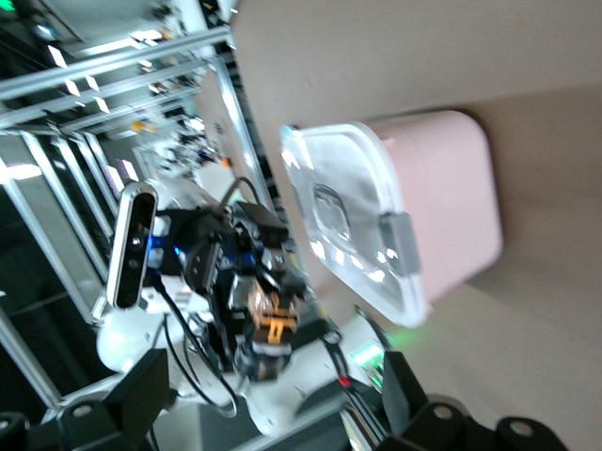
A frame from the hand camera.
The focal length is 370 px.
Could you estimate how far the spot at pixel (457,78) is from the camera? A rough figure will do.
about 40 centimeters
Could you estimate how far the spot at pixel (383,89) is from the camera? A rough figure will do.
about 54 centimeters
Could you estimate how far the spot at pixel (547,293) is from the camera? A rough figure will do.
about 40 centimeters
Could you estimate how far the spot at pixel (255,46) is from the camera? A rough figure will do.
about 108 centimeters
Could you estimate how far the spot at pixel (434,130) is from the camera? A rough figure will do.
about 37 centimeters
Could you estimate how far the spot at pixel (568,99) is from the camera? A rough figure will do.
about 30 centimeters
